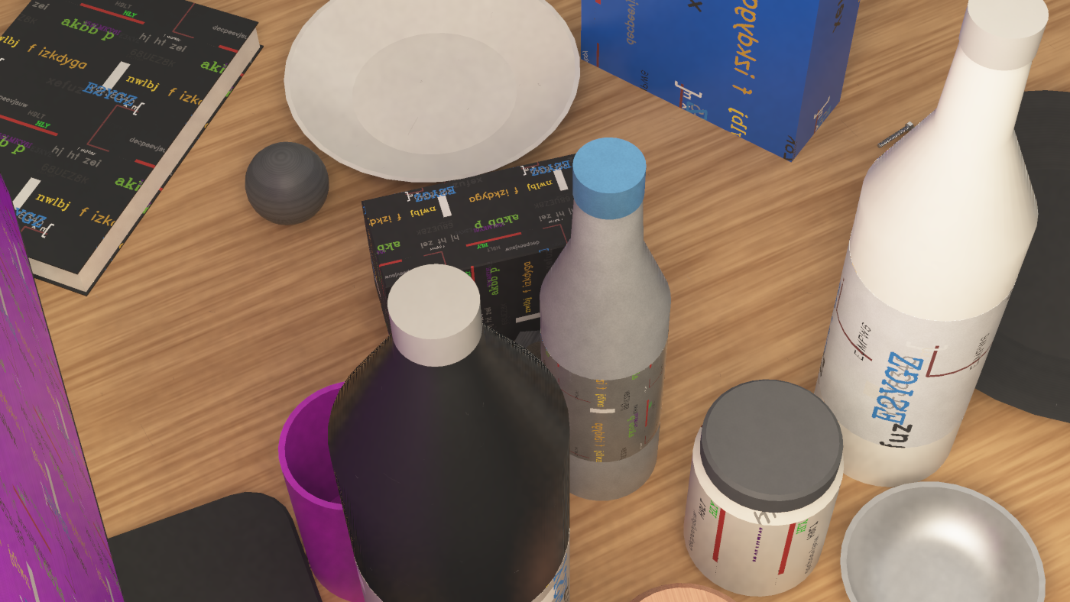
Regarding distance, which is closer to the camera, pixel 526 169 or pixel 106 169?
pixel 526 169

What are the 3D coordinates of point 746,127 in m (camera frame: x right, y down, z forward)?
(0.126, -0.104, 0.957)

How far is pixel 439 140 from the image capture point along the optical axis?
38.00 inches

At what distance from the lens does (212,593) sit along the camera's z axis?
0.788m

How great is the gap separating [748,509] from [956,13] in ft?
1.459

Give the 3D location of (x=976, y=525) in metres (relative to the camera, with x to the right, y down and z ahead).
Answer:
(0.220, 0.112, 0.799)

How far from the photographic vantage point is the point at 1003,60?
605 mm

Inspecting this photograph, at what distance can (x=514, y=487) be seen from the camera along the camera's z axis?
55.6 centimetres

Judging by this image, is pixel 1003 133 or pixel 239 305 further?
pixel 239 305

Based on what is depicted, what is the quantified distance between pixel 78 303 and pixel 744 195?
38.8 cm

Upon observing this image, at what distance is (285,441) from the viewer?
736 mm

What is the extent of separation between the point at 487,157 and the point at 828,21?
0.691 ft

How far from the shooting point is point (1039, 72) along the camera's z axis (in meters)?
0.995

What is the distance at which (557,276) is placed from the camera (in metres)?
0.711

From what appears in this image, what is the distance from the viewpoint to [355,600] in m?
0.792

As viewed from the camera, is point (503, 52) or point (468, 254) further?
point (503, 52)

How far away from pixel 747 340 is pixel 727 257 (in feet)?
0.190

